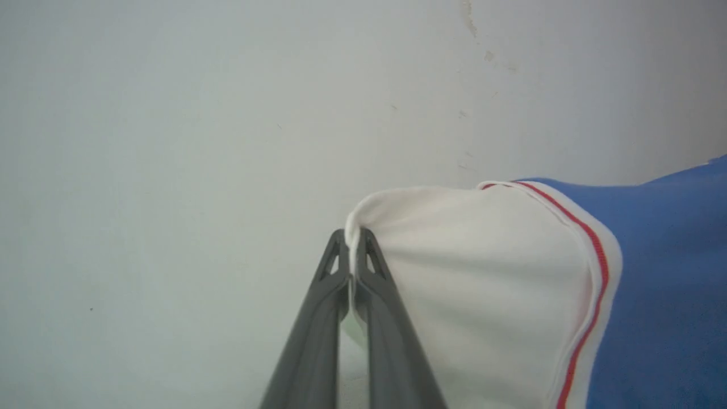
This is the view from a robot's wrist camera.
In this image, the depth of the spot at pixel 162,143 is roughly 43.5 cm.
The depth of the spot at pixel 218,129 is 43.9 cm.
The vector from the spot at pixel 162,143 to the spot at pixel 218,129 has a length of 9.3 cm.
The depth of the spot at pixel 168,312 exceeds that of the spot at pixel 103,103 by 11.6 cm.
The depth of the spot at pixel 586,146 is 52.3 cm.
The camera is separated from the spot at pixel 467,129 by 48.7 cm.
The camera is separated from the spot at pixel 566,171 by 53.4 cm.
